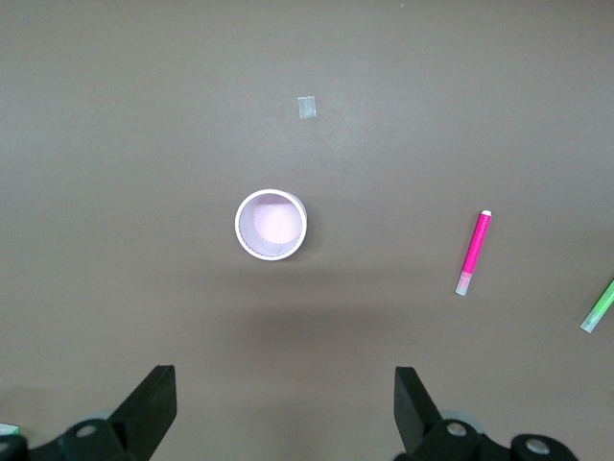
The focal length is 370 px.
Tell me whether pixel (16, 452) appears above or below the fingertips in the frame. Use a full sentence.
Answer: Pixel (16, 452) appears below the fingertips in the frame.
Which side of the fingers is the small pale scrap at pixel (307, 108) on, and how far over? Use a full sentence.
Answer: To be in line with the small pale scrap at pixel (307, 108), the fingertips should slide 0.006 m right.
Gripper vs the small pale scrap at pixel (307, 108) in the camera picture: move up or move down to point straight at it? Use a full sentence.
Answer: For the fingers to point right at the small pale scrap at pixel (307, 108), the wrist-cam view says move up.
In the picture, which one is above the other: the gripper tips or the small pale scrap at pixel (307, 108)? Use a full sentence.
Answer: In the picture, the small pale scrap at pixel (307, 108) is above the gripper tips.
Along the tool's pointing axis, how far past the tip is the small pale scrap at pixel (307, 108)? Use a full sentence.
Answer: Counting only the direction the gripper points, the small pale scrap at pixel (307, 108) is ahead of the jaw tips by 0.392 m.
